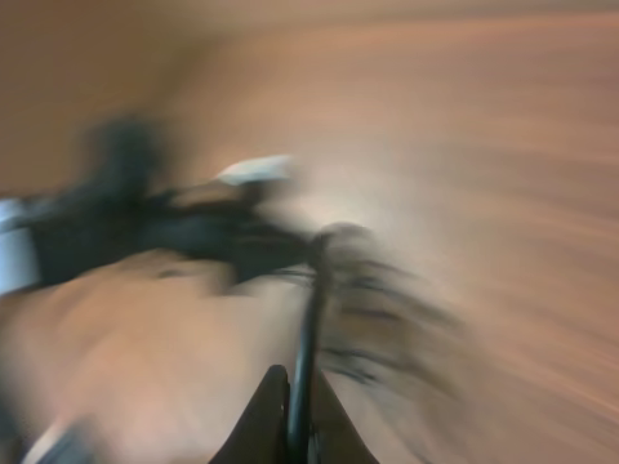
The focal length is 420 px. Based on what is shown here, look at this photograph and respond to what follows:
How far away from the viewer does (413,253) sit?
43.6 centimetres

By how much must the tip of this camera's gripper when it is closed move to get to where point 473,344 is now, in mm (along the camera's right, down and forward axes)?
(147, 64, 276)

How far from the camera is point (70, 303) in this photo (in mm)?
723

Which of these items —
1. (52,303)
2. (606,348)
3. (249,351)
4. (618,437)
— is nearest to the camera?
(618,437)

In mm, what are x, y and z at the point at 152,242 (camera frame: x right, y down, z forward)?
(-135, 9, 355)

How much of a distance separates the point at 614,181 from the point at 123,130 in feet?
1.426

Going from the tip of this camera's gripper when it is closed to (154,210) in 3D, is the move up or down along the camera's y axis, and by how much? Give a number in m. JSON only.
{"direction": "up", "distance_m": 0.053}

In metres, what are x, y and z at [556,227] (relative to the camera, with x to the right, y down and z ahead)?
(0.220, -0.004, 0.378)

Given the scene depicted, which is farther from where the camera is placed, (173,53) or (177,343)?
(173,53)

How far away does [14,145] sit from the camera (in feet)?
2.535

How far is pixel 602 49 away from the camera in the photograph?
0.428 metres

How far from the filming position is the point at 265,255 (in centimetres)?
35.7

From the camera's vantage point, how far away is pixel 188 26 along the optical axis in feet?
2.939

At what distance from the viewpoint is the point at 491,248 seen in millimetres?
399

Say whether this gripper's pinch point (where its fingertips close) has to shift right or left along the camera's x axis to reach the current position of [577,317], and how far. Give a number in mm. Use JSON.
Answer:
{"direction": "right", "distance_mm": 218}

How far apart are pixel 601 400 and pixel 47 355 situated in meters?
0.766

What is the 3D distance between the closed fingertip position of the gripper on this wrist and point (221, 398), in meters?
0.426

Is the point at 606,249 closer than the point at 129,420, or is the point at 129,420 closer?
the point at 606,249

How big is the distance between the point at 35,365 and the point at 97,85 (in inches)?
21.74

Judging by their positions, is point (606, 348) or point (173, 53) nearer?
point (606, 348)

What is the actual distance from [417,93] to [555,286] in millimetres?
289

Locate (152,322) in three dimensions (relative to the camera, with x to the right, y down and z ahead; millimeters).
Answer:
(-225, 131, 593)

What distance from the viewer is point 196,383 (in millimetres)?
504

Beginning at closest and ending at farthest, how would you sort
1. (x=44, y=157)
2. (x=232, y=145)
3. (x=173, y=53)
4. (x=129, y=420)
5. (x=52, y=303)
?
(x=129, y=420) < (x=232, y=145) < (x=52, y=303) < (x=44, y=157) < (x=173, y=53)

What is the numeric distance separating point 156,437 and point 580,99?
597mm

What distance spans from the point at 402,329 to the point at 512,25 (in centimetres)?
38.3

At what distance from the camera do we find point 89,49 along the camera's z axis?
2.683ft
